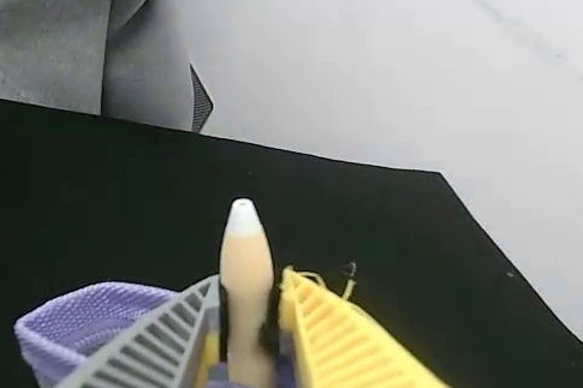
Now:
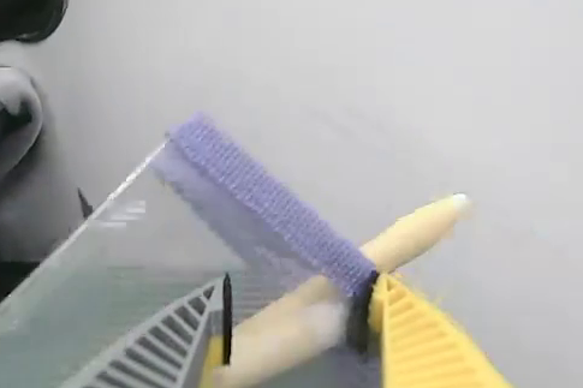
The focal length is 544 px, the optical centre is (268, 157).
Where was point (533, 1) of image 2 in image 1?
out of view
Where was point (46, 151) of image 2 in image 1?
[160, 8]
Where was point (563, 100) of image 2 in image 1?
out of view
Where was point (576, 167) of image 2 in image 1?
out of view
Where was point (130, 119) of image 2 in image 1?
out of view
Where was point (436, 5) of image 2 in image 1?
out of view
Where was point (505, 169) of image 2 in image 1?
out of view
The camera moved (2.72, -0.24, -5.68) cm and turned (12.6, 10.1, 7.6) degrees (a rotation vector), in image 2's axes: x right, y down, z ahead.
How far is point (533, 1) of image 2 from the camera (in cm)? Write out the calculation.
In image 1: out of view, so can't triangulate
Depth ≈ 75.3 cm
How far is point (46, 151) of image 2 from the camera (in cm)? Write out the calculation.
In image 1: (160, 8)
Lens distortion: small
Corrected for the turn = (160, 8) rotated by (-12.6, -10.1, -7.6) degrees = (49, 149)
Shift in x = 49 − 46 = 3 px, too small to triangulate
Depth ≈ 58.2 cm
